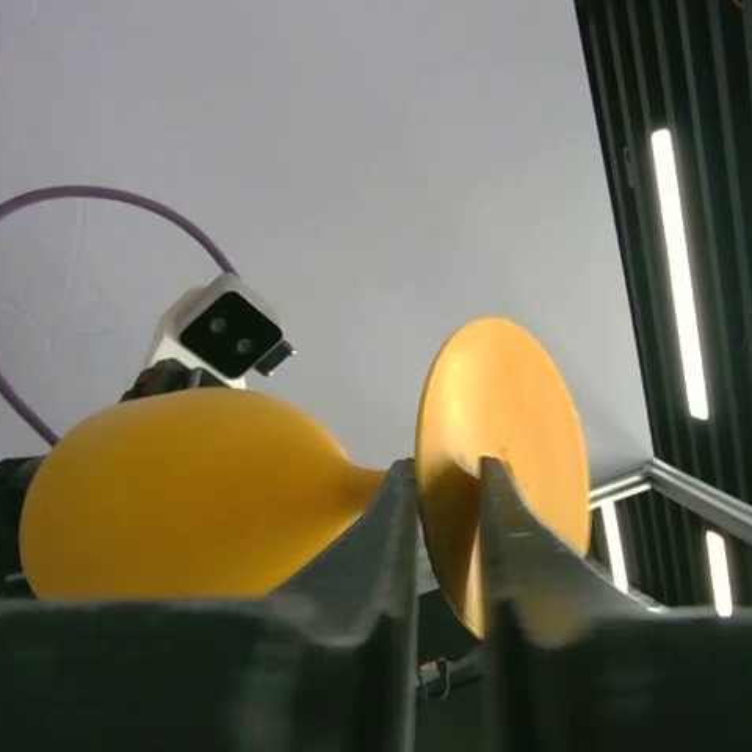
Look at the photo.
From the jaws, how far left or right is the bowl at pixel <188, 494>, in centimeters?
7.9 left

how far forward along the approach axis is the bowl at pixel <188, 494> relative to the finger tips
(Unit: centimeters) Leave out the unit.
2.0

